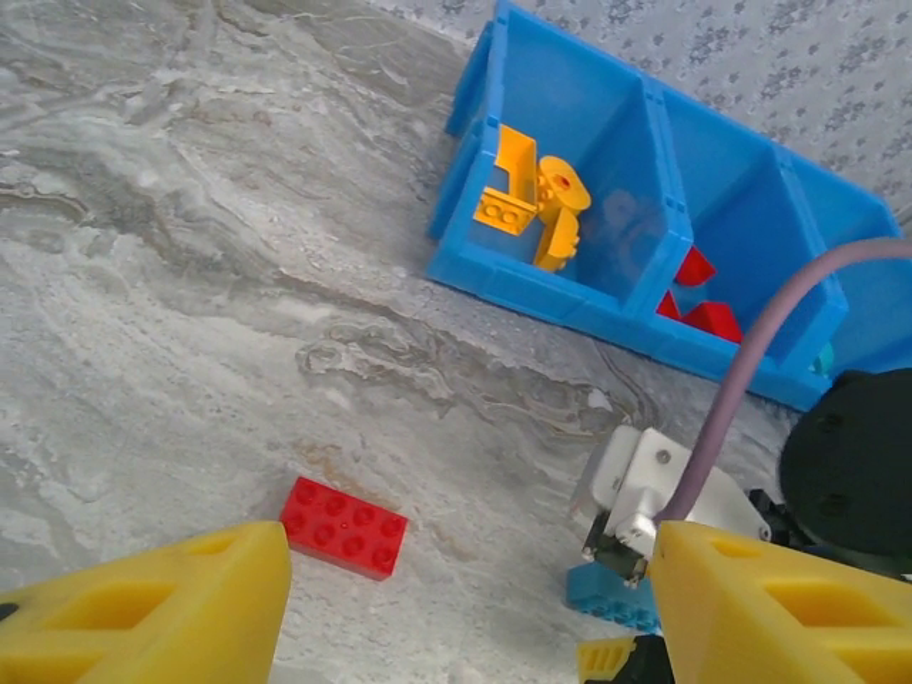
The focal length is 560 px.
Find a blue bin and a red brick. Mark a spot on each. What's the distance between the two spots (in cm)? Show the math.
Blue bin: at (492, 271), depth ≈ 37.9 cm
Red brick: at (344, 526), depth ≈ 28.7 cm
Difference across the image ≈ 16.4 cm
Depth difference = 37.9 − 28.7 = 9.2 cm
Distance = √(difference across the image² + depth difference²) = √(16.4² + 9.2²) = 18.8 cm
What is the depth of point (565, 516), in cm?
36.5
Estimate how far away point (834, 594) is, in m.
0.068
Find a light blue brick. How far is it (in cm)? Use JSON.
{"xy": [613, 596], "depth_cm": 31.5}
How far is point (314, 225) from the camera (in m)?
0.402
